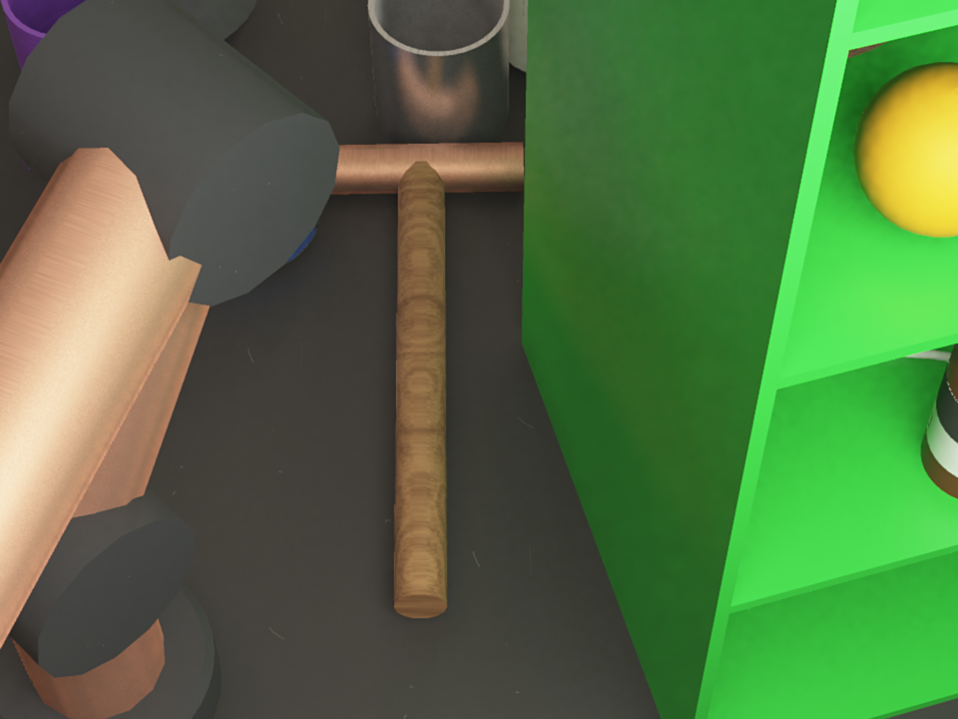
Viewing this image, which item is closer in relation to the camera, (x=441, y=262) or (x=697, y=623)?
(x=697, y=623)

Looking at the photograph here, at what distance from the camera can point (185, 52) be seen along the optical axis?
2.255ft

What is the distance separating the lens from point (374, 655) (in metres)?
0.943

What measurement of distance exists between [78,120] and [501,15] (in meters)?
0.438

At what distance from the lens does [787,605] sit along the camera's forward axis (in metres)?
0.950

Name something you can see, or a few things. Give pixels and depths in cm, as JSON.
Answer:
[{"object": "hammer", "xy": [423, 336], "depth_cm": 101.4}]

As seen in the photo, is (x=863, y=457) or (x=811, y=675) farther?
(x=811, y=675)

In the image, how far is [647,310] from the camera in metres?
0.762

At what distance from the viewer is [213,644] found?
91.3cm

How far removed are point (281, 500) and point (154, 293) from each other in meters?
0.333

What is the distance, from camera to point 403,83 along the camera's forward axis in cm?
106.7

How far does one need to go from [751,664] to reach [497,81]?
347 millimetres

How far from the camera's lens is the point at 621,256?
78.2 cm

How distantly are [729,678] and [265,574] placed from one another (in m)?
0.226

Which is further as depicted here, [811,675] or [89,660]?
[811,675]

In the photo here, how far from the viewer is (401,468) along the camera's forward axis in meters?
0.975

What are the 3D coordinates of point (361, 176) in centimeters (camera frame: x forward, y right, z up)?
(107.8, -6.3, 9.8)

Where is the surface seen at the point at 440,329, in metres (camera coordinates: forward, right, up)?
(1.022, -0.020, 0.015)
